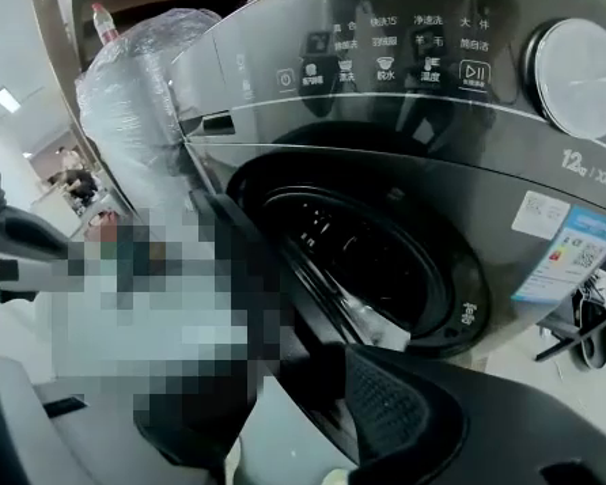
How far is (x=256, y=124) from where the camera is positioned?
19.3cm

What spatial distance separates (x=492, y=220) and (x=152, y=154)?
2.573 feet

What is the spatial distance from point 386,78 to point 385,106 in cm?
1.9

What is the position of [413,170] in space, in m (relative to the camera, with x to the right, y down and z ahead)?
(0.081, -0.053, 0.136)

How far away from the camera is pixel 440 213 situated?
14.6 cm

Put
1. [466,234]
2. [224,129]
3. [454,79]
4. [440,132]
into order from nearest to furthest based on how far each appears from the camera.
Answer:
[454,79]
[440,132]
[466,234]
[224,129]

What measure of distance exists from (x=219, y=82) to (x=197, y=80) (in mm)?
50

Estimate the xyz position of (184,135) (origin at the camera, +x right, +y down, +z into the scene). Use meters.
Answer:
(-0.211, -0.190, 0.312)

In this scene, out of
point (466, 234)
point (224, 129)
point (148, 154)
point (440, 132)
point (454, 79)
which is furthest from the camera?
point (148, 154)

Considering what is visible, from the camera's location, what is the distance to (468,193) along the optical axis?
0.12 meters

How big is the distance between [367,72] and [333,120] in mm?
44

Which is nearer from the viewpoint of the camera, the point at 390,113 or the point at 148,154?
the point at 390,113

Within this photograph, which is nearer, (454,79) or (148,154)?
(454,79)

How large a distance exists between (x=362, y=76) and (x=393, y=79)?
0.02 meters

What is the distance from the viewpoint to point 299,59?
0.407ft

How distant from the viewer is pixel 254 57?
5.54 inches

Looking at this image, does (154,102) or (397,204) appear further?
(154,102)

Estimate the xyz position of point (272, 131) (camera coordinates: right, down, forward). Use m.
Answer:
(-0.031, -0.111, 0.188)

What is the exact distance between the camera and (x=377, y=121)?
0.417ft

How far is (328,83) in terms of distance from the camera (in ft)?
0.42

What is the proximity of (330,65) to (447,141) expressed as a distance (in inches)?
3.71

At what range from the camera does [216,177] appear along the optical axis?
1.063 feet

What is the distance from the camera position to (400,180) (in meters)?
0.15
